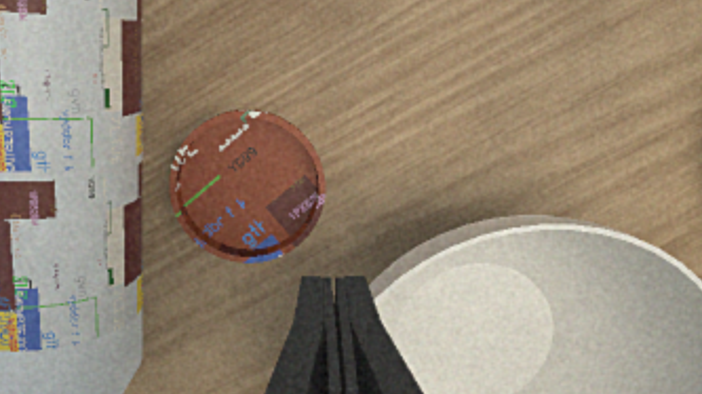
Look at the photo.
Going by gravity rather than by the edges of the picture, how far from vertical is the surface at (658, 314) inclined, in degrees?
26°
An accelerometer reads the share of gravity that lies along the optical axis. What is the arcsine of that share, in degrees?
74°
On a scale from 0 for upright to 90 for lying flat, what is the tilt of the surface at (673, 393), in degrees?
21°
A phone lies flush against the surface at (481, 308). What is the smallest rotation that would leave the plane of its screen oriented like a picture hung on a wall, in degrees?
90°
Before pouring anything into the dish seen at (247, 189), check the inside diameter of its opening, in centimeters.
5.2 cm
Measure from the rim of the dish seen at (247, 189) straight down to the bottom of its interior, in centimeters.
0.8 cm
